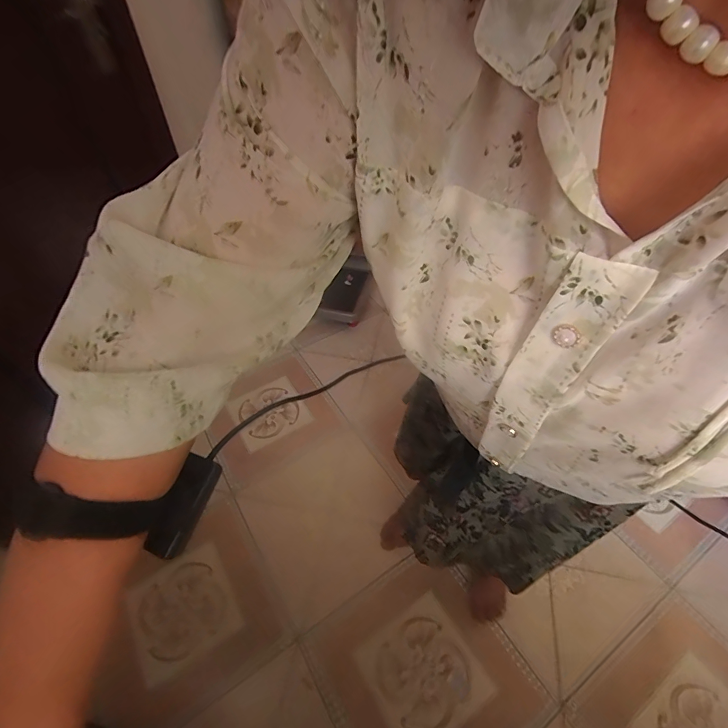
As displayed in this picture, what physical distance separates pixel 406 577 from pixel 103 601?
3.169 feet

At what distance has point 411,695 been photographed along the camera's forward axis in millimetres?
882

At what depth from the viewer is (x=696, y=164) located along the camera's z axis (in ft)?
0.48

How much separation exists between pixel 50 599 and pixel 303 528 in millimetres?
1044

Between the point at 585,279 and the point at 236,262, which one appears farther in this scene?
the point at 236,262

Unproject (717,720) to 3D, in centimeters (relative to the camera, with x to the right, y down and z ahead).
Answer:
(75.7, 76.4, 84.3)

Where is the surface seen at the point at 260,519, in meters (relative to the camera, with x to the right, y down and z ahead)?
(-0.310, 0.465, 1.175)

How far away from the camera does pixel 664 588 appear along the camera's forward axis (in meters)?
1.00

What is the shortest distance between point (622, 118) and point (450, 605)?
1106mm

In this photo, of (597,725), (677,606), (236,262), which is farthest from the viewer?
(677,606)

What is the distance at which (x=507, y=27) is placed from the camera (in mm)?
141

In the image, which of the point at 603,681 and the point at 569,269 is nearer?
the point at 569,269

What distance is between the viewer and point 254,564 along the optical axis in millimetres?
1100

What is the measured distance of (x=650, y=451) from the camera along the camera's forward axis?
0.20 meters

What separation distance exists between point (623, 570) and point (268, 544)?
0.96m

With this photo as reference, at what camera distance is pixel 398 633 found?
964 millimetres

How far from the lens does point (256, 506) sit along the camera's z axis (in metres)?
1.19

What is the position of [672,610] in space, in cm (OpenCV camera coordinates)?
(76.3, 61.0, 97.4)

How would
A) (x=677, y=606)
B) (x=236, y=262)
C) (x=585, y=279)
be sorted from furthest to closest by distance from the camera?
(x=677, y=606) > (x=236, y=262) > (x=585, y=279)

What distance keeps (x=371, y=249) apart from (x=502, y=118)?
0.318 feet

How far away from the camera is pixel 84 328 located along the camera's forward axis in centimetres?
22.8

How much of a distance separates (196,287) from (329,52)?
12.6 cm

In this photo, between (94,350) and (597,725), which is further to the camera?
(597,725)
